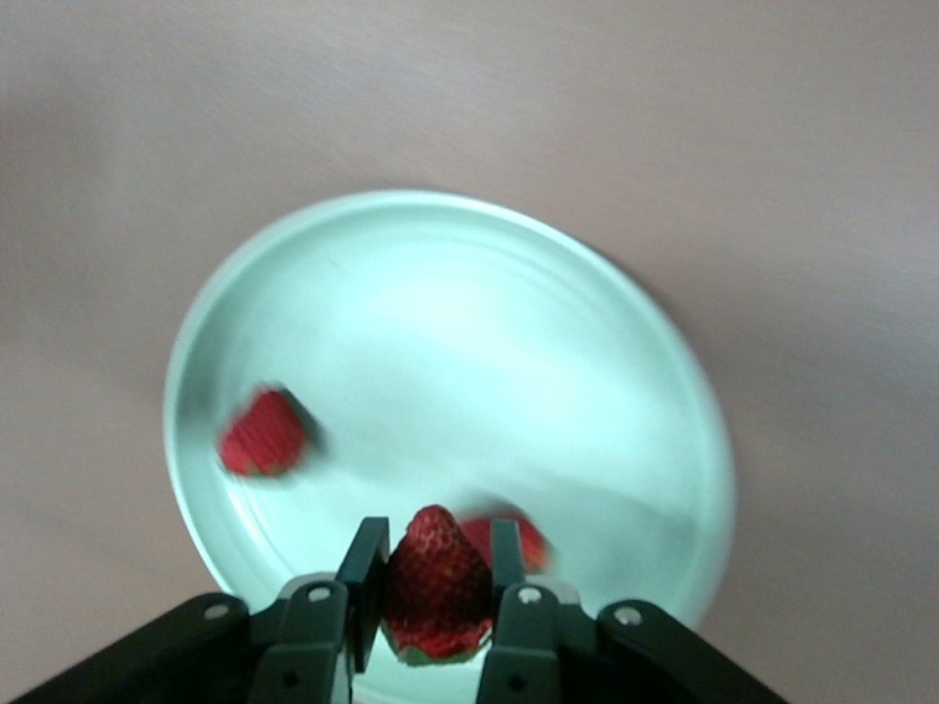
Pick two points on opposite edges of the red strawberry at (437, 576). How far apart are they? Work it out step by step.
Actual size ≈ 3.7 cm
Edges: (437, 506), (437, 662)
Size in pixels = 662 - 506 = 156 px
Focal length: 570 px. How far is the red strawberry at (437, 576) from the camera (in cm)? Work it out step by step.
Depth = focal length · actual size / size in pixels = 570 · 3.7 / 156 = 13.5 cm
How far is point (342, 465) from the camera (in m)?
0.229
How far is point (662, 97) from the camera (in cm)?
17.6
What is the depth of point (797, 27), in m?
0.164
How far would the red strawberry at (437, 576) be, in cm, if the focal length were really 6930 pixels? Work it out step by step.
Depth = focal length · actual size / size in pixels = 6930 · 3.7 / 156 = 164.4 cm
